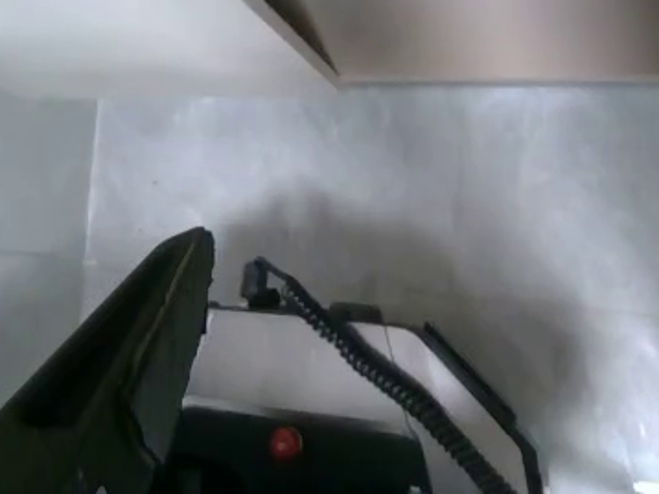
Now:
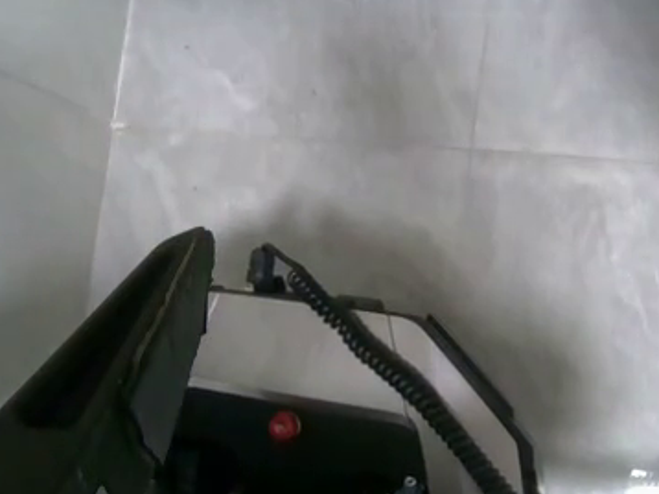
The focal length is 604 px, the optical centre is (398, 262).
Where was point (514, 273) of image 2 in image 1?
hidden
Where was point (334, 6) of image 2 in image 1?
[302, 143]
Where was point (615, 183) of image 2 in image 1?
[598, 335]
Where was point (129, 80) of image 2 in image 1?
[99, 216]
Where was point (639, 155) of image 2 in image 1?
[622, 307]
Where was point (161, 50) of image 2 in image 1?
[128, 185]
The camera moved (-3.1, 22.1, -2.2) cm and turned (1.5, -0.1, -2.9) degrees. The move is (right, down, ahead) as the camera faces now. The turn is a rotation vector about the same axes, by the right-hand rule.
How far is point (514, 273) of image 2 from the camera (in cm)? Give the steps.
Match in image 1: hidden, so can't triangulate
Estimated depth ≈ 78.1 cm
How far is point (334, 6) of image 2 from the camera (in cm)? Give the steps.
Match in image 1: (302, 143)
Lens distortion: small
Without the rotation = (302, 143) rotated by (-1.5, 0.1, 2.9) degrees = (309, 155)
Parallax in y = 155 - 6 = 149 px
Pixels from centre = 155 - 262 = -107 px
Depth = (focal length × move down - pixels from centre × move ahead) / parallax = (604 × 22.1 - (-107) × (-2.2)) / 149 = (13348.4 - 235.4) / 149 = 13113 / 149 = 88.0 cm
